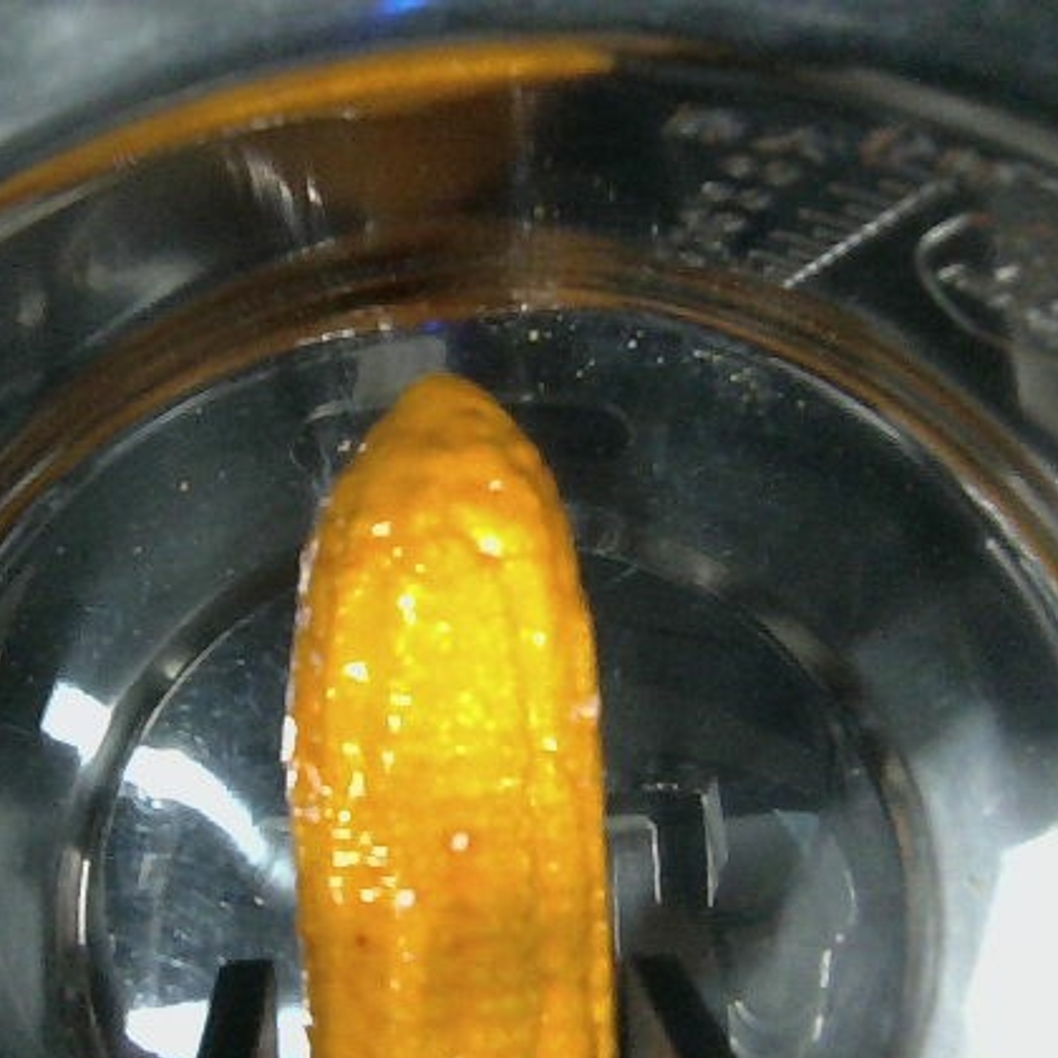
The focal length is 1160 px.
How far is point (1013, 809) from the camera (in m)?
0.162
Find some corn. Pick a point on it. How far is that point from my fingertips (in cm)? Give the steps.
Where the fingertips would meet: pixel (449, 1034), depth ≈ 16.0 cm
Corn: pixel (442, 749), depth ≈ 12.5 cm
Forward = object depth - fingertip depth = 12.5 - 16.0 = -3.5 cm
Right of the fingertips ≈ -0.3 cm
Down from the fingertips ≈ -4.4 cm
Distance = √(forward² + right² + down²) = √((-3.5)² + (-0.3)² + (-4.4)²) = 5.6 cm
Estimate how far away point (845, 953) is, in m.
0.180
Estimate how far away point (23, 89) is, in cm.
9.8
